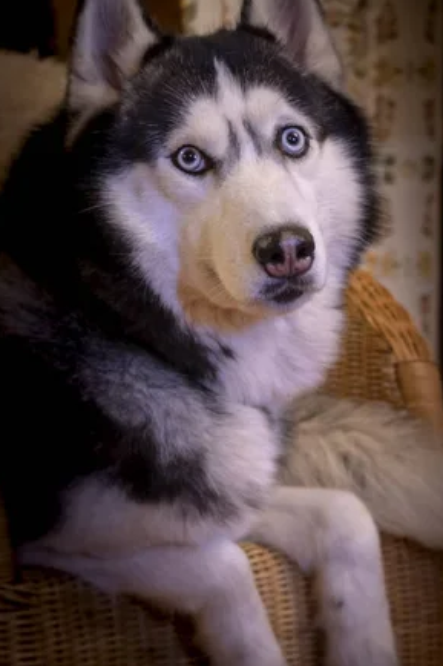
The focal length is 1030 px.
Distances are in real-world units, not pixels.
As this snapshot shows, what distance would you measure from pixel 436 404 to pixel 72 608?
669mm

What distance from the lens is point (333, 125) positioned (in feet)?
3.82

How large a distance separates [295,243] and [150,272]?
0.58 feet

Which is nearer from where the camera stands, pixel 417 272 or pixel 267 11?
pixel 267 11

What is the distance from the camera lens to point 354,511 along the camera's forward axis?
113 centimetres

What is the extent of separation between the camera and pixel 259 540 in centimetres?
115

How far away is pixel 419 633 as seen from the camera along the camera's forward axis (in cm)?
122

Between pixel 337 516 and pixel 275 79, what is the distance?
1.57 ft

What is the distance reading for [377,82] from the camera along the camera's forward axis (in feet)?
6.57

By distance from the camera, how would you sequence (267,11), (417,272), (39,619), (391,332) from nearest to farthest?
(39,619) < (267,11) < (391,332) < (417,272)

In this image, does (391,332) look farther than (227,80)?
Yes

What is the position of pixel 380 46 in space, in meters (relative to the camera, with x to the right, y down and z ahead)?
(0.31, -0.56, 2.00)

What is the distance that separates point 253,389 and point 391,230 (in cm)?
95

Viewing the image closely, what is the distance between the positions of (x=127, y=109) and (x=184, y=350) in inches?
10.5

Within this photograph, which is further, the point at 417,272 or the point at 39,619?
the point at 417,272

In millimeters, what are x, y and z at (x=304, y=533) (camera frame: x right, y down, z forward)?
(90, 218, 1123)

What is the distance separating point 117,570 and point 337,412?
1.47ft

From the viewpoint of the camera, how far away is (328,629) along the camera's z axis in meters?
1.08

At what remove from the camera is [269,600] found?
1.08 meters

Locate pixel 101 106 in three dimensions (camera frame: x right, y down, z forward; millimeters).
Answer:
(-129, -244, 1109)

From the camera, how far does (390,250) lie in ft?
6.69

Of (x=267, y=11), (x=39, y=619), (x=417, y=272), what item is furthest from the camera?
(x=417, y=272)

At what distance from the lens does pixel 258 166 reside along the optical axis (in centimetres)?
106
